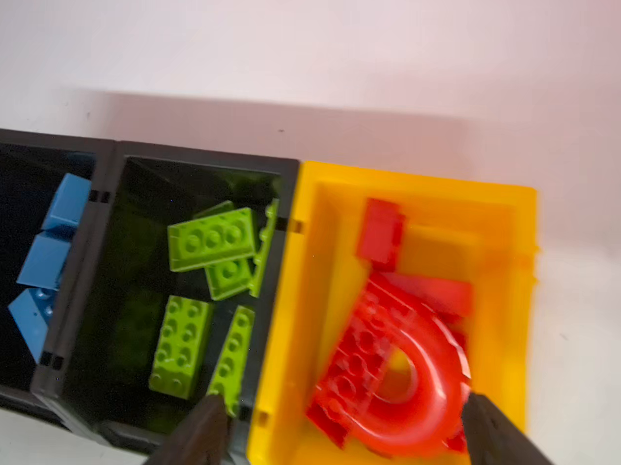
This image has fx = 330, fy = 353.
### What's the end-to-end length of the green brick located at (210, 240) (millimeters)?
About 65 mm.

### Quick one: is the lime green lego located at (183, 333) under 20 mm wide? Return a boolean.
False

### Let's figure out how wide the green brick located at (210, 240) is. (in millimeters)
About 32 mm.

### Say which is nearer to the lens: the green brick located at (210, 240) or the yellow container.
The yellow container.

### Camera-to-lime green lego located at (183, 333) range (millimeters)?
About 240 mm.

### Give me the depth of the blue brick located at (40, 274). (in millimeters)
About 226 mm.

